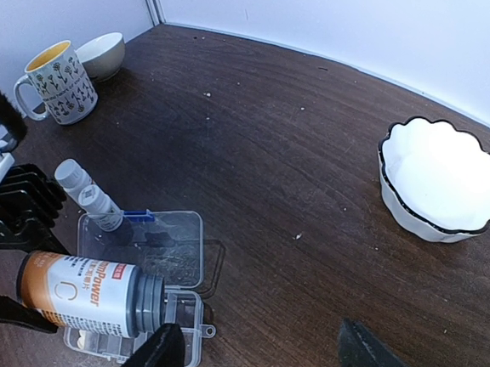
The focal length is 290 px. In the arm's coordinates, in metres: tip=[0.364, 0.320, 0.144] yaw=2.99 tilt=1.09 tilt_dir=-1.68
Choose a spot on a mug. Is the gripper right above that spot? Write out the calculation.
Mug: pixel (56, 73)
Spot straight below the gripper: (277, 361)
Error right in the image ~ -0.296 m
Error up in the image ~ 0.323 m
Image right, in the arm's axes = (cos(yaw), sin(yaw)) = (cos(2.99), sin(2.99)) = (-0.989, 0.151)
Image up, in the arm's axes = (-sin(yaw), cos(yaw)) = (-0.151, -0.989)
Move = error right * image right + error up * image up = -0.296 * (-0.989, 0.151) + 0.323 * (-0.151, -0.989) = (0.244, -0.364) m
Goal = tip + move = (0.364, 0.320) + (0.244, -0.364) = (0.608, -0.044) m
Length of the move = sqrt(0.244**2 + (-0.364)**2) = 0.438 m
Lined up (within 0.02 m)? 0.438 >= 0.02, so no
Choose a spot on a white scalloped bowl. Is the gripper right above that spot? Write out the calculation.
White scalloped bowl: pixel (443, 186)
Spot straight below the gripper: (277, 361)
Error right in the image ~ 0.183 m
Error up in the image ~ 0.144 m
Image right, in the arm's axes = (cos(yaw), sin(yaw)) = (cos(2.99), sin(2.99)) = (-0.989, 0.151)
Image up, in the arm's axes = (-sin(yaw), cos(yaw)) = (-0.151, -0.989)
Move = error right * image right + error up * image up = 0.183 * (-0.989, 0.151) + 0.144 * (-0.151, -0.989) = (-0.203, -0.115) m
Goal = tip + move = (0.364, 0.320) + (-0.203, -0.115) = (0.161, 0.205) m
Length of the move = sqrt((-0.203)**2 + (-0.115)**2) = 0.233 m
Lined up (within 0.02 m)? 0.233 >= 0.02, so no
